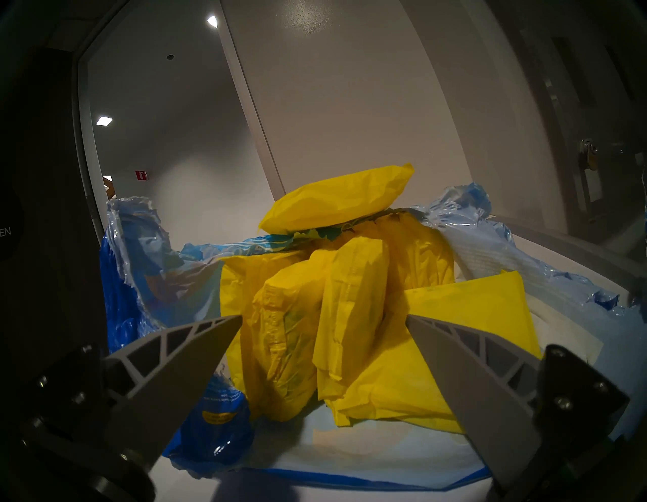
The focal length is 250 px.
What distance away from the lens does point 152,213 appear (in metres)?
0.136

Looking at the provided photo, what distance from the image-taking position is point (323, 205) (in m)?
0.150

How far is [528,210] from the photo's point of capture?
31.3 cm

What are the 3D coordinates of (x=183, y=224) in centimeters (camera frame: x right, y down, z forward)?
(-161.6, -32.8, 274.0)

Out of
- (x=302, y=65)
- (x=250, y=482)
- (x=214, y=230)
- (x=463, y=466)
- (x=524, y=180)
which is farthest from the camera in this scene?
(x=214, y=230)

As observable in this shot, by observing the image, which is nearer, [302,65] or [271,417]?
[271,417]

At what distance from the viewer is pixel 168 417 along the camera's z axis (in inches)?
2.53

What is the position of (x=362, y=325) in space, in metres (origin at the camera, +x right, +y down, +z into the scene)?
(0.018, 0.033, 0.110)

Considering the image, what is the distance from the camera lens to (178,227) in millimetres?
2777

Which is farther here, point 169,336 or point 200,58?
point 200,58

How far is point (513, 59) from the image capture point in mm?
226

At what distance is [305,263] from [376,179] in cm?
7.0

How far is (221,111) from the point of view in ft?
7.513

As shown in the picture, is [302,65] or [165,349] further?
[302,65]

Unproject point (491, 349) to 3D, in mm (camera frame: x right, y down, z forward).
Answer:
(53, 31, 70)

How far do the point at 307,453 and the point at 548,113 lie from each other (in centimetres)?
37.2

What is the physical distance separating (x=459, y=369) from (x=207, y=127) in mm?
2922

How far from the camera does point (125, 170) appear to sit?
2794 mm

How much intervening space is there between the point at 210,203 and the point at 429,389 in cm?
284.8

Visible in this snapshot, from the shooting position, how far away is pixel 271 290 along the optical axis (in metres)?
0.103

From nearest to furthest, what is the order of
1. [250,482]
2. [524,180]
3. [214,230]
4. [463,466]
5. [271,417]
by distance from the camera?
[463,466] → [250,482] → [271,417] → [524,180] → [214,230]

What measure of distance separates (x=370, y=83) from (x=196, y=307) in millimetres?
609

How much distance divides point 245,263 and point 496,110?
1.334ft
